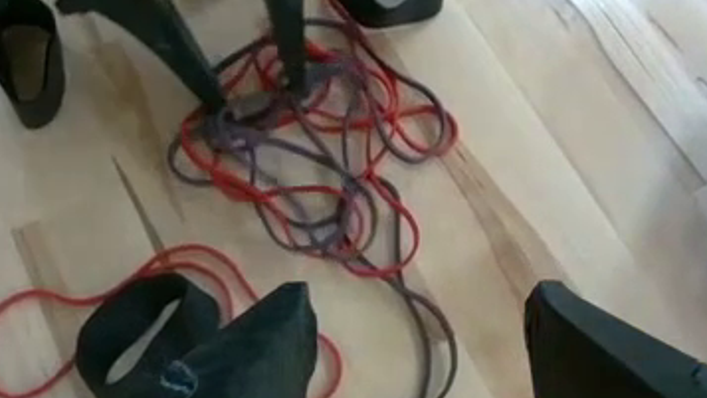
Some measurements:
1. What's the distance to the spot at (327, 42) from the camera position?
about 11.4 inches
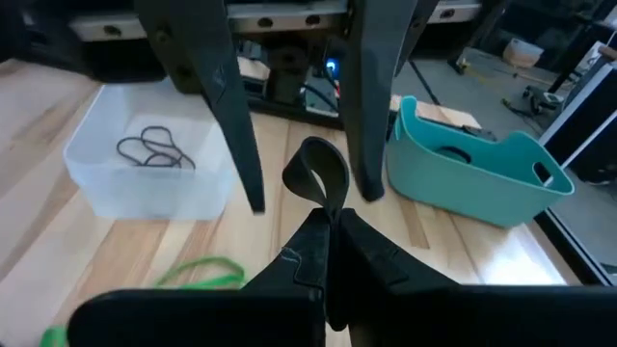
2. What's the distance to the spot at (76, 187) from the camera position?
about 11.0 inches
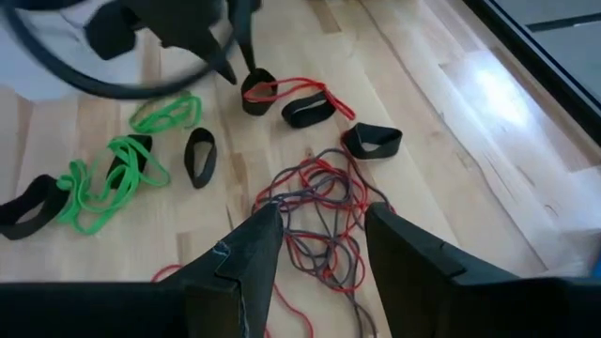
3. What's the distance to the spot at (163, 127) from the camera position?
about 11.7 inches
